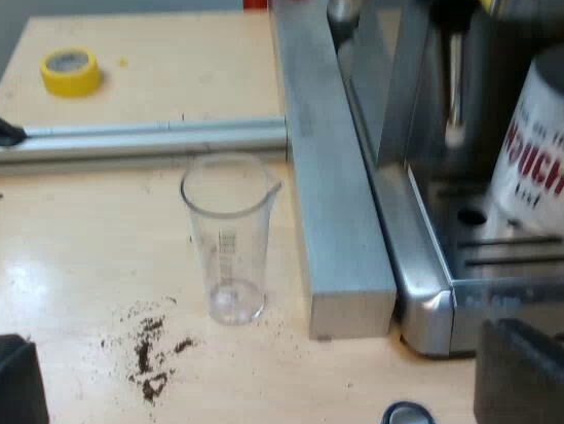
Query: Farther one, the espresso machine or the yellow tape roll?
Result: the yellow tape roll
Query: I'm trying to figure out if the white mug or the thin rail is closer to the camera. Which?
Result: the white mug
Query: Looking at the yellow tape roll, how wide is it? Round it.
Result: 0.06 m
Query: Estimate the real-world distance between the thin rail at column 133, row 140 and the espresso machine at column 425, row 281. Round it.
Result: 0.28 m
